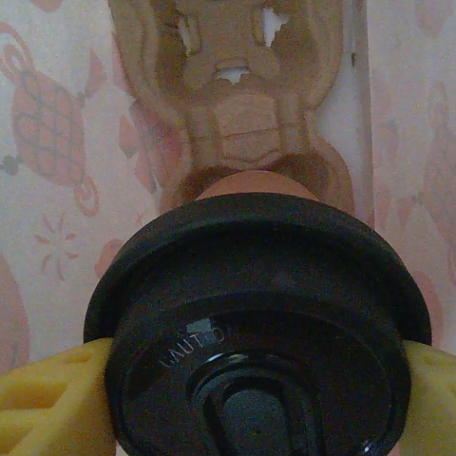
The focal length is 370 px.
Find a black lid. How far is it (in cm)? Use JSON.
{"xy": [258, 313], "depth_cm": 6.8}
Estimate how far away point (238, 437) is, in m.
0.076
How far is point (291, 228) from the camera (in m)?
0.076
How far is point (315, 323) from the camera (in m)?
0.069
